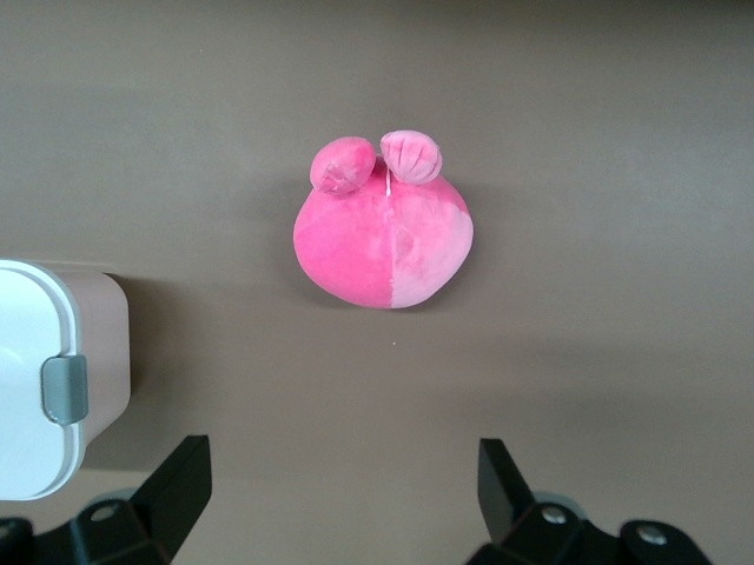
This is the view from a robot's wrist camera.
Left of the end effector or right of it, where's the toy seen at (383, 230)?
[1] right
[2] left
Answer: [1]
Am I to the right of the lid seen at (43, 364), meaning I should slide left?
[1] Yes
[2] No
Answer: [1]
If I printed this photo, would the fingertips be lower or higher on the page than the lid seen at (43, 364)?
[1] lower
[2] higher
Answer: [1]
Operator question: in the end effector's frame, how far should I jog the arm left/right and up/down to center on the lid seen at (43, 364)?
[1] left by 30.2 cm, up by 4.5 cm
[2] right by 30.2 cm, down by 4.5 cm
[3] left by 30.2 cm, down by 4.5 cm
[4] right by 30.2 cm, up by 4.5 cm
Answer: [3]
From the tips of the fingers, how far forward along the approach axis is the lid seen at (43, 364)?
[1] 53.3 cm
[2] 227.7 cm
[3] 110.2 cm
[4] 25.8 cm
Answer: [4]
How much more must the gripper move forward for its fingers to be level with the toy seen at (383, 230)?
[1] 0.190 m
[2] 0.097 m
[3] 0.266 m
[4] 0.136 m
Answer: [3]
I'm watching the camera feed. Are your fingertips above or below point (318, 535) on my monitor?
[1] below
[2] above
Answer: [2]
